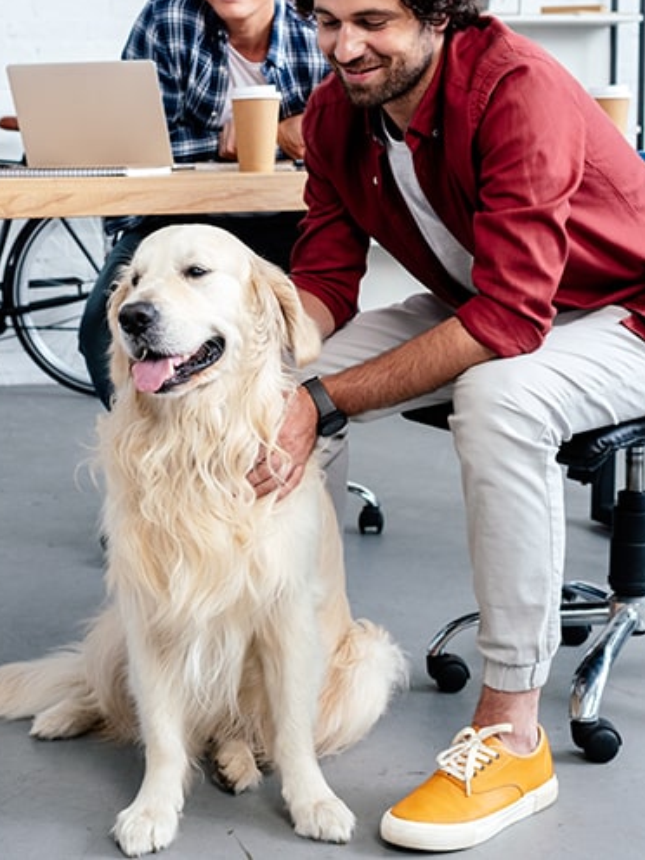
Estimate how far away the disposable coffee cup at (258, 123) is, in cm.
256.4
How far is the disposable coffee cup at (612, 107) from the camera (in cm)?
286.3
